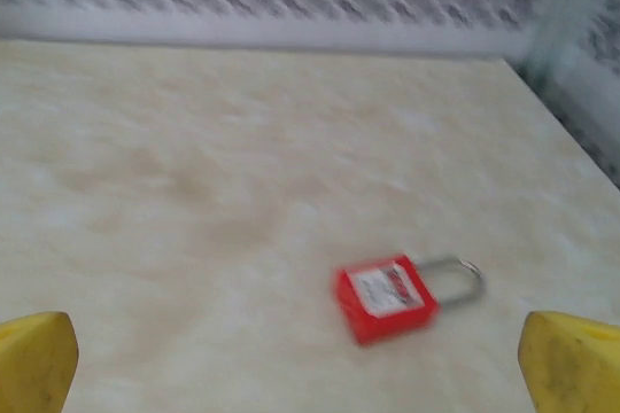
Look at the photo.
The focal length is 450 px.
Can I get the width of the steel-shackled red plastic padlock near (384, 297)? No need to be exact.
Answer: Looks like 4 cm.
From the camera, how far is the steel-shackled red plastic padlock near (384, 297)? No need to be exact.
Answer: About 24 cm from the camera.
